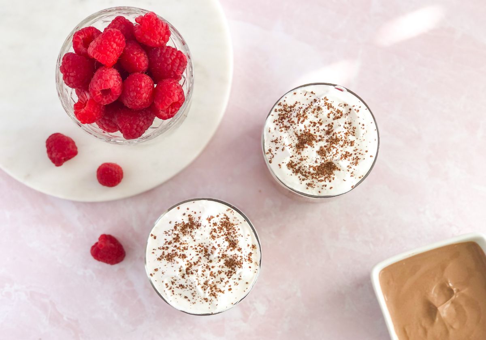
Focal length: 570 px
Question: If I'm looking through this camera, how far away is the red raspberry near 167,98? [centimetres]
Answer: 31.7 centimetres.

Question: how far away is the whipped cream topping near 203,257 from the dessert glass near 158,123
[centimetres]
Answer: 9.1 centimetres.

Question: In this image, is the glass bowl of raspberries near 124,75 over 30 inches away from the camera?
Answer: No.

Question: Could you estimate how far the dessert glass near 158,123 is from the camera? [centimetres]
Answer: 36.1 centimetres.

